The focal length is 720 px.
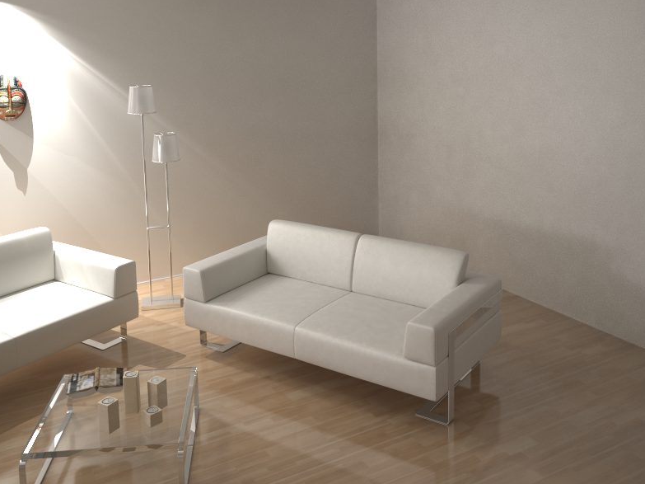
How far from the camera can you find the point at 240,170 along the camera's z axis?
6.28 metres

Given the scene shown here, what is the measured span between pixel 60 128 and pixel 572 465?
13.5ft

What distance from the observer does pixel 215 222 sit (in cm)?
629

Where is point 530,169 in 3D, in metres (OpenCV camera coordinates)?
(1.53, -0.53, 5.30)

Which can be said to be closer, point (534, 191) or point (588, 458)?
point (588, 458)

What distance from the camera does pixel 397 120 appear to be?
6.61 meters

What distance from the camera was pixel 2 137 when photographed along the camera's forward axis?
5246 mm

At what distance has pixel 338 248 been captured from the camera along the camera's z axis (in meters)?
4.72

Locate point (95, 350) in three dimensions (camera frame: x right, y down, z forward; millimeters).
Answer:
(-1479, 693, 4886)

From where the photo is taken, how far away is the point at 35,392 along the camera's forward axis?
4375 millimetres

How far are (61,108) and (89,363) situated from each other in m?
1.95

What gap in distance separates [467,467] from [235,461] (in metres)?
1.10

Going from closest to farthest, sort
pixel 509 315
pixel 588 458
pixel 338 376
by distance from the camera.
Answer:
pixel 588 458, pixel 338 376, pixel 509 315

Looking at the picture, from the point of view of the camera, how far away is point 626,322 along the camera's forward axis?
4845mm

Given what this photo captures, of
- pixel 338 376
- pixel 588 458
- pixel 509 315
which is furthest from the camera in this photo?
pixel 509 315

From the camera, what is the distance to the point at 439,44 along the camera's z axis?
19.4 ft

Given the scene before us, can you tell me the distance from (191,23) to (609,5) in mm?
3208

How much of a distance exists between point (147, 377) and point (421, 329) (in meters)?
1.47

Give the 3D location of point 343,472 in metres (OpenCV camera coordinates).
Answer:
(0.10, 1.06, 3.59)

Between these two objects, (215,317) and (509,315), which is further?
(509,315)

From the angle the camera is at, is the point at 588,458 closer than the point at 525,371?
Yes

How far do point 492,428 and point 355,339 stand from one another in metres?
0.82

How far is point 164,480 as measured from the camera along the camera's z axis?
3568mm
